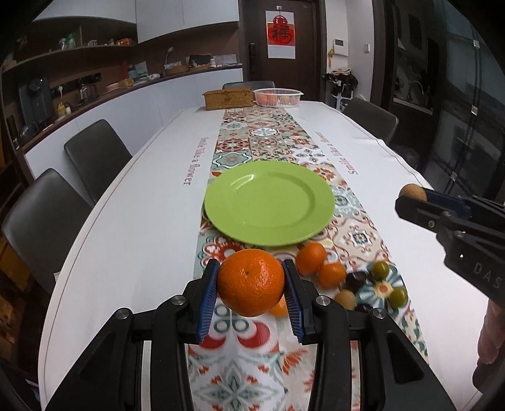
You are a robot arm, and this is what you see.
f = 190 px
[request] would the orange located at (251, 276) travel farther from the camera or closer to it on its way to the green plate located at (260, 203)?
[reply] farther
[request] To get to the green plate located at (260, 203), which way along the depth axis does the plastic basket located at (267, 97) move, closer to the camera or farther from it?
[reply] closer
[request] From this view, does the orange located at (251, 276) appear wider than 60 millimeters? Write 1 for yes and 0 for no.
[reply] 0
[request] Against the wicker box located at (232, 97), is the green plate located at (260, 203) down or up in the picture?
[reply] down
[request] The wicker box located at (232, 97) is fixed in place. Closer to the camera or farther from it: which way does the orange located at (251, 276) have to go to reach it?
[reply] farther
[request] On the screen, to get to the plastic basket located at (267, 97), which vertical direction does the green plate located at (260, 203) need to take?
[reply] up
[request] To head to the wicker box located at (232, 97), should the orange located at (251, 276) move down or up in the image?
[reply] up
